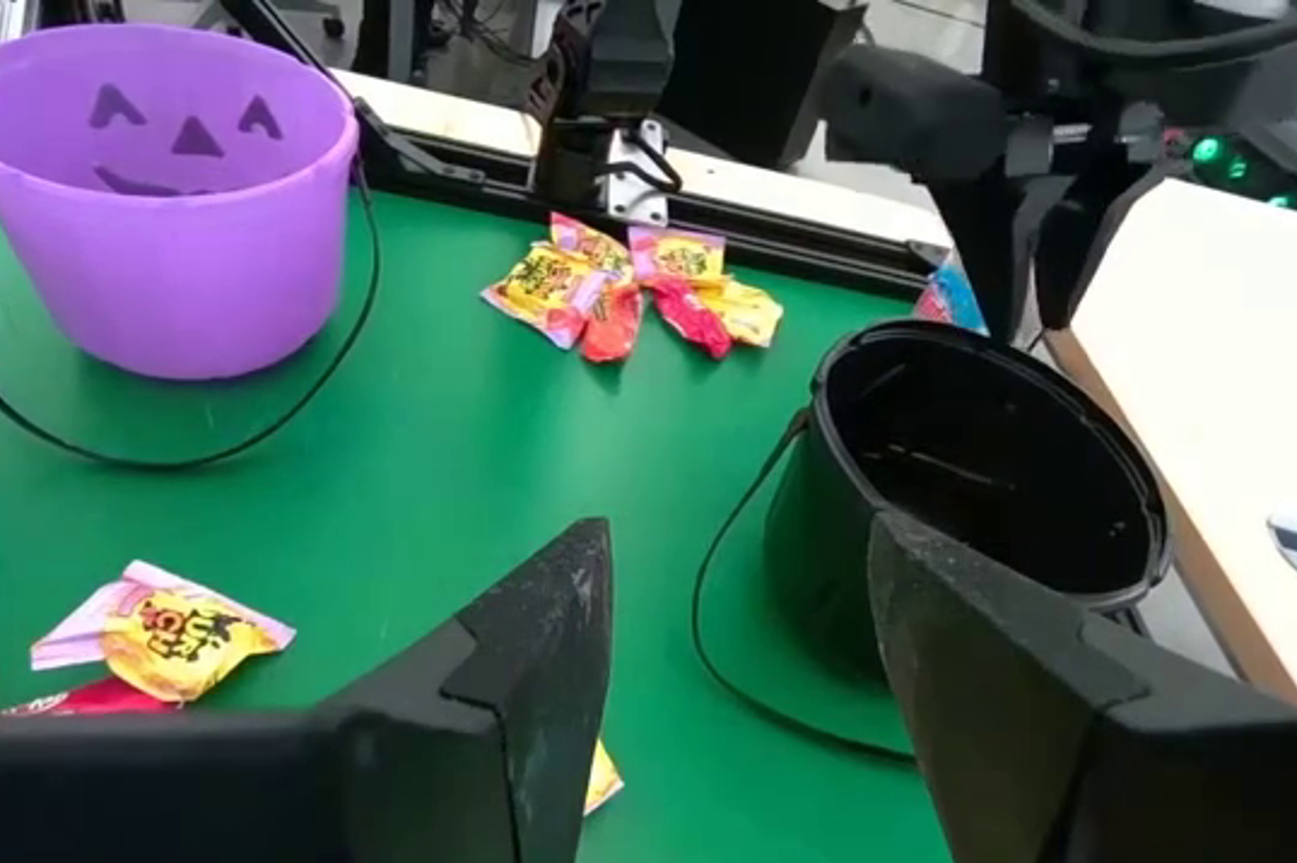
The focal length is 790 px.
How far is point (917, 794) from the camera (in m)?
0.378
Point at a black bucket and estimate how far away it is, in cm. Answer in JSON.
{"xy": [955, 437], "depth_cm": 46.2}
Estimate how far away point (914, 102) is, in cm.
25.2
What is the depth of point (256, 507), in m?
0.395
